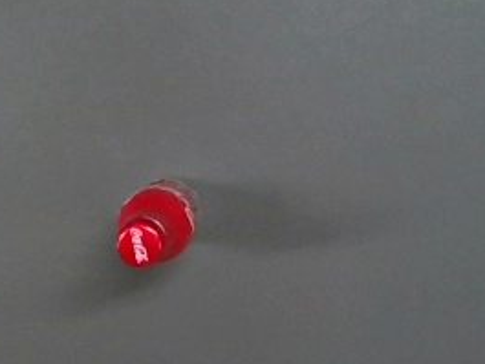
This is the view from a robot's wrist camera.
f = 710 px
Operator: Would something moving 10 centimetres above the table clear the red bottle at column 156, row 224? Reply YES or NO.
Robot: NO.
